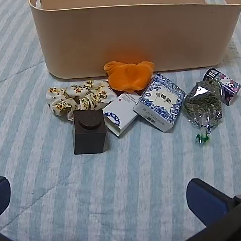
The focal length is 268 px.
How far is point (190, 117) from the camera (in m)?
0.32
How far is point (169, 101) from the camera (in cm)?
31.2
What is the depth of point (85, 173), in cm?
28.2
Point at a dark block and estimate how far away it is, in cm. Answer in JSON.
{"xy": [90, 131], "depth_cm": 27.2}
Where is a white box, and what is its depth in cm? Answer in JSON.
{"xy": [120, 114], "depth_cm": 30.6}
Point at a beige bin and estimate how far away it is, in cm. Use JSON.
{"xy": [135, 31], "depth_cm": 31.1}
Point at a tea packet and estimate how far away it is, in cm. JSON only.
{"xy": [203, 103], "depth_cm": 31.6}
